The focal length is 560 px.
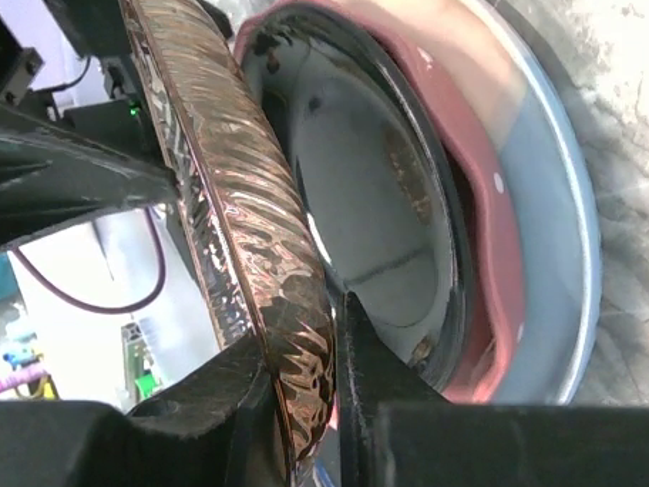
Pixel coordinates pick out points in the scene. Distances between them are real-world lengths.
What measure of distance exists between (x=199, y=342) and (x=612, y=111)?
508mm

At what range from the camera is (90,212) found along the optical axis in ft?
0.629

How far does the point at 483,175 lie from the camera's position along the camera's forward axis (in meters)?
0.149

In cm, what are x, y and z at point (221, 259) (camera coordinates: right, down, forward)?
(-2.2, 0.3, 12.1)

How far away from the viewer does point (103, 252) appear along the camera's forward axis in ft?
3.232

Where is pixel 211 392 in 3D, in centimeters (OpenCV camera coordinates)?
(-1.6, 2.1, 8.0)

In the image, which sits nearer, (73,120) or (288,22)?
(288,22)

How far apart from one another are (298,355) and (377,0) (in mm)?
143

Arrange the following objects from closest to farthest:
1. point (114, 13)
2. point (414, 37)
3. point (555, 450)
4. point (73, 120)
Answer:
1. point (555, 450)
2. point (414, 37)
3. point (114, 13)
4. point (73, 120)

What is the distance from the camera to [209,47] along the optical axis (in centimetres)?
13.3

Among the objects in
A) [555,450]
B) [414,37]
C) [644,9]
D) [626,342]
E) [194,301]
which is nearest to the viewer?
[555,450]

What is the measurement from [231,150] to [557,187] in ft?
0.296

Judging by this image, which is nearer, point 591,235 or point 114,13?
point 591,235

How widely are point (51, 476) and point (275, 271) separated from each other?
3.26 inches

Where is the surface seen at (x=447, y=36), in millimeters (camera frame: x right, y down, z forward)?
(39, -65, 174)

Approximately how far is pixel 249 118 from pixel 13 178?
9.5 cm

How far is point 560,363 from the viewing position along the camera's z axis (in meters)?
0.169

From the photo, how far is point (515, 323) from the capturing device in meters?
0.157

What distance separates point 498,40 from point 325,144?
2.96 inches

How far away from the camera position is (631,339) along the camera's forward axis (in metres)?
0.162

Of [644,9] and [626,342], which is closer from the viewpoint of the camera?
[644,9]

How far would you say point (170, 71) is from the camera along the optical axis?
125 millimetres

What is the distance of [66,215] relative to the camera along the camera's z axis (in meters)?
0.193
